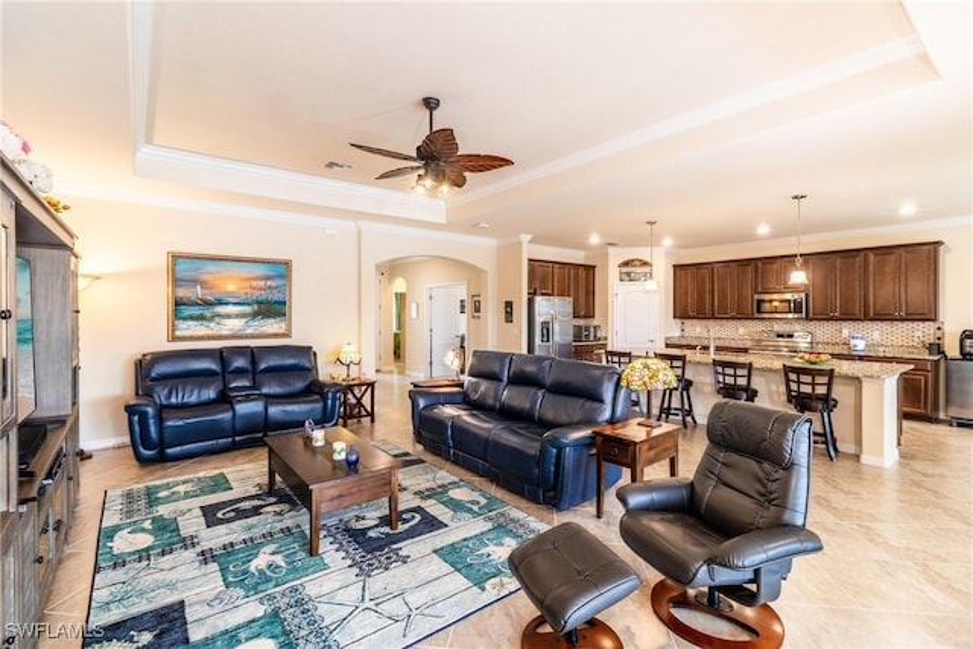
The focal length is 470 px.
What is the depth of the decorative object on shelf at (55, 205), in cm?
267.7
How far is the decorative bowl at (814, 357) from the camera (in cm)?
491.0
